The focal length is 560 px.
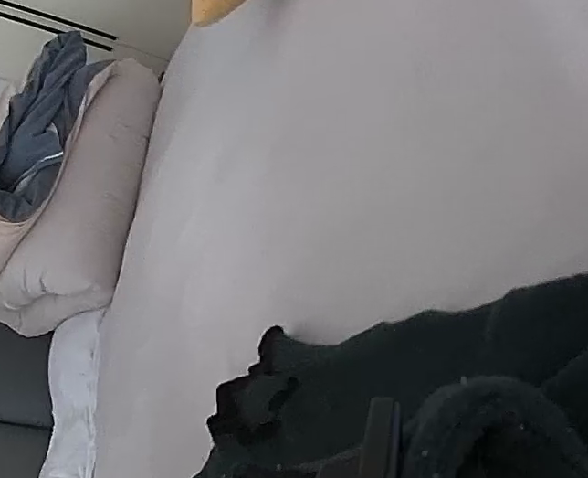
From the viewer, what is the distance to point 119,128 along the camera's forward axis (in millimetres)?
1288

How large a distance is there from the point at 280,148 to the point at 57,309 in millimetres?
1114

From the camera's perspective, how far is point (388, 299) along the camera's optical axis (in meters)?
0.225

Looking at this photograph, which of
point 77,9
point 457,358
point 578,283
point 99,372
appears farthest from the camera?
point 77,9

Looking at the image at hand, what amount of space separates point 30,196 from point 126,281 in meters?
0.317

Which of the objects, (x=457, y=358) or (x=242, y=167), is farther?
(x=242, y=167)

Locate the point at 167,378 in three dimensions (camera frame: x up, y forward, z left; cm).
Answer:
(-14.1, 56.3, 13.5)

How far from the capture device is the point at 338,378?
0.228m

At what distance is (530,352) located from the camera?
0.138m

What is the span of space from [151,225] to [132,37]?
5.294 ft

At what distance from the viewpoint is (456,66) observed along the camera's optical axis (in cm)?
22.3

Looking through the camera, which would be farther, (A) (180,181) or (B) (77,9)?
(B) (77,9)

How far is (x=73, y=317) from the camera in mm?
1313

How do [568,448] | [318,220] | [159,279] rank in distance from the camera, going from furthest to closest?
[159,279] > [318,220] > [568,448]

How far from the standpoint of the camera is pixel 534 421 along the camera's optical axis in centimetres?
9.8

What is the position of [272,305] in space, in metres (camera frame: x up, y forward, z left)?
(-0.040, 0.339, 0.013)

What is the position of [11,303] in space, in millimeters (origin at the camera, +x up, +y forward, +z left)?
(-153, 1320, 742)

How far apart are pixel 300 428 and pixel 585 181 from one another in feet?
0.558

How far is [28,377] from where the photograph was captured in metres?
1.494

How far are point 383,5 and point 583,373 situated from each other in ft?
0.843

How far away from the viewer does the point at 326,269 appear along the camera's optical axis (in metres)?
0.283

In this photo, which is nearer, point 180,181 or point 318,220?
point 318,220

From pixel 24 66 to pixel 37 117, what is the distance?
52.97 inches
